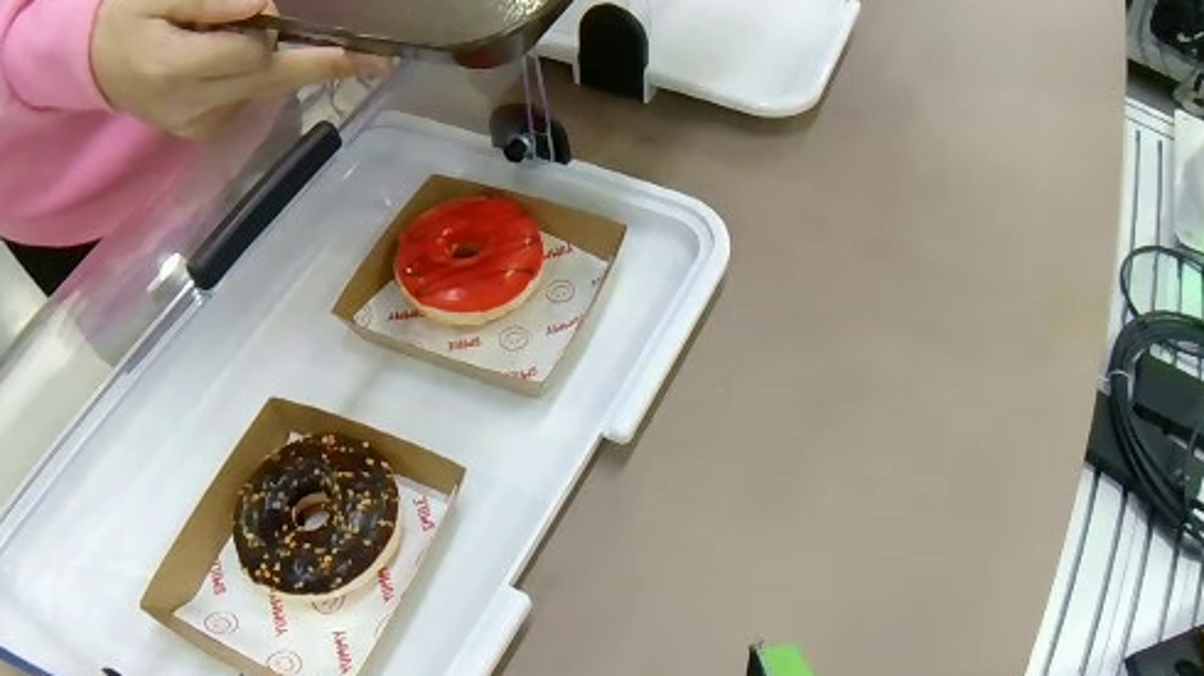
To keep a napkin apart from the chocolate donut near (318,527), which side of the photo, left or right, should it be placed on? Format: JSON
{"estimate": "right"}
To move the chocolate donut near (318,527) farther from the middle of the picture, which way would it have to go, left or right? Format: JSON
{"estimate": "left"}
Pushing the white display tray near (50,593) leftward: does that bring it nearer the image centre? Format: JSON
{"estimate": "no"}
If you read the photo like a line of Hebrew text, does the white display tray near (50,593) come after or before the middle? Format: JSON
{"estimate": "after"}
